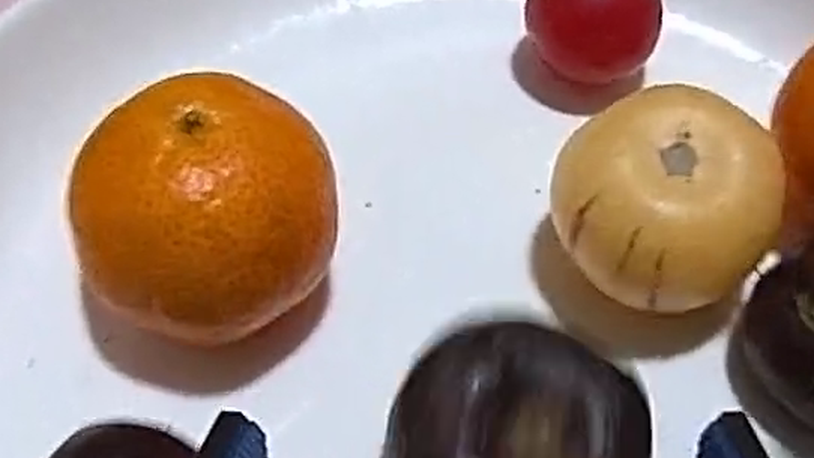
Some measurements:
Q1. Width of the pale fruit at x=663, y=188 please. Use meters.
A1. 0.040 m

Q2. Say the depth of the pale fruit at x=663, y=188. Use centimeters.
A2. 15.6 cm

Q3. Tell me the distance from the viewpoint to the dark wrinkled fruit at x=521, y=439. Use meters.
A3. 0.134 m

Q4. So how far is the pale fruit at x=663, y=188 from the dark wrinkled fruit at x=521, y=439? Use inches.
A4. 2.0 in

